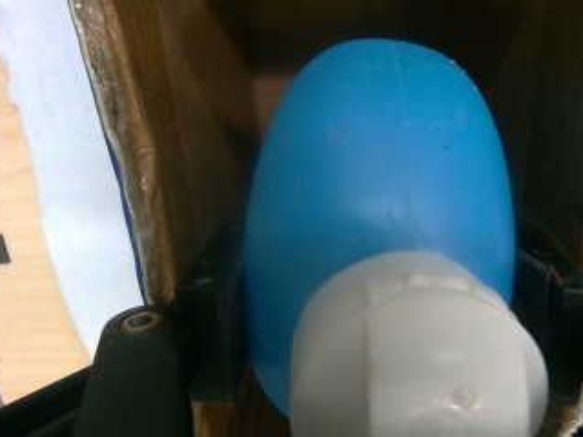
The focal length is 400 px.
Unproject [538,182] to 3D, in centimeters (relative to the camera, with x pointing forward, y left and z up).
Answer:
(8.0, -5.3, 0.8)

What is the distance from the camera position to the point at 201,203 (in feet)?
0.30

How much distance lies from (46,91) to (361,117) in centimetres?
23.3

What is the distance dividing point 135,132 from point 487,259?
70 mm

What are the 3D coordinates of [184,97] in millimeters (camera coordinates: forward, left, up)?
(105, 27, 31)

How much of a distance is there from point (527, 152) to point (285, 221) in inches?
2.37

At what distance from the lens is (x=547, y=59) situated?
0.09 metres

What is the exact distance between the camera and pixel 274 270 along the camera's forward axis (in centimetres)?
7.7

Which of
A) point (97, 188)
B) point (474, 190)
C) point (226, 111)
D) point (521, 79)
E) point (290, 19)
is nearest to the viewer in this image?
point (474, 190)

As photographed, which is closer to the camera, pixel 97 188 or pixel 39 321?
pixel 97 188

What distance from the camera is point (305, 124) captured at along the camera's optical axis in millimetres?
77

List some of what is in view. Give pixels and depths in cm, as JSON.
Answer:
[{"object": "blue bottle", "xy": [381, 164], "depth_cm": 7.2}]

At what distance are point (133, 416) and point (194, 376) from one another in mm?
22

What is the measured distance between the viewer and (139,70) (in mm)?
78

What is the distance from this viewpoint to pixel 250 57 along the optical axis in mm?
222

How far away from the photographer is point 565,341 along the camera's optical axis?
0.216 ft

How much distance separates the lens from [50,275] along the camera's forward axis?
0.29 metres
